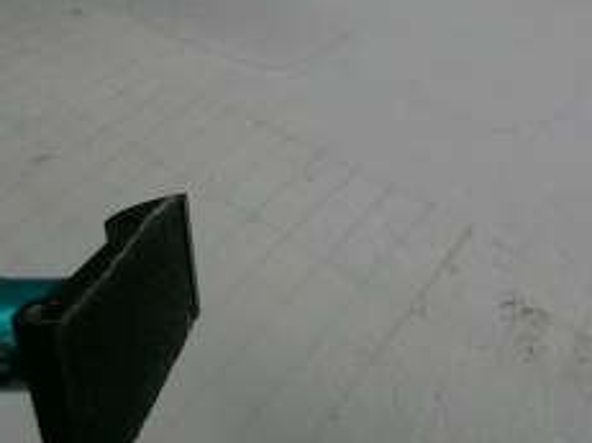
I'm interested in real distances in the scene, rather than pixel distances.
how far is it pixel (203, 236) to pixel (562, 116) 18.0 cm
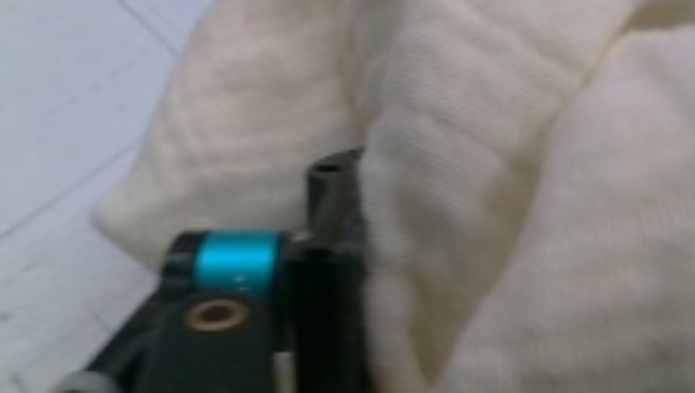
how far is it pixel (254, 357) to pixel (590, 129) 4.5 cm
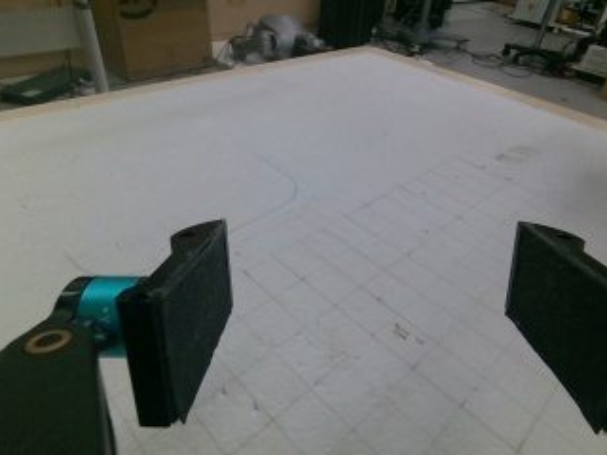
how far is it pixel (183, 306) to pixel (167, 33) 247.7 cm
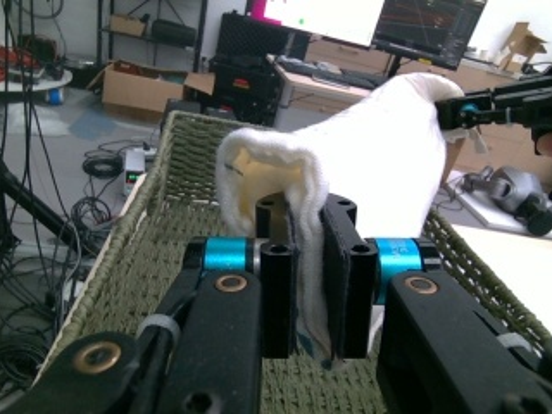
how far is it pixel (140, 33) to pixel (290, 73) 164.6 cm
